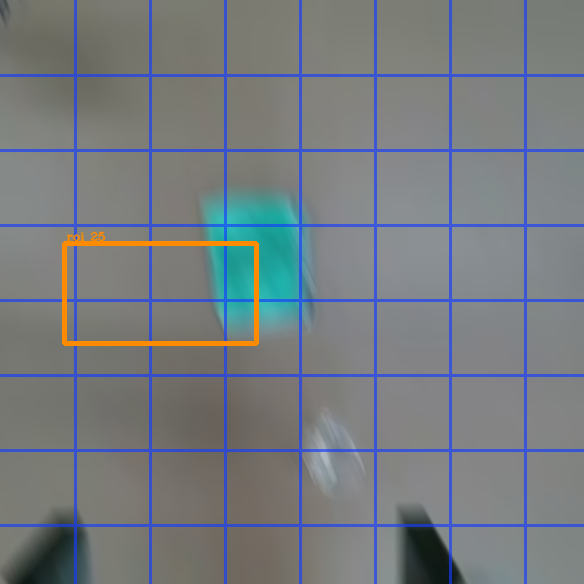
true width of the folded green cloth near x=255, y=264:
11.7 cm.
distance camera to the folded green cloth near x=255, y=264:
62.7 cm.
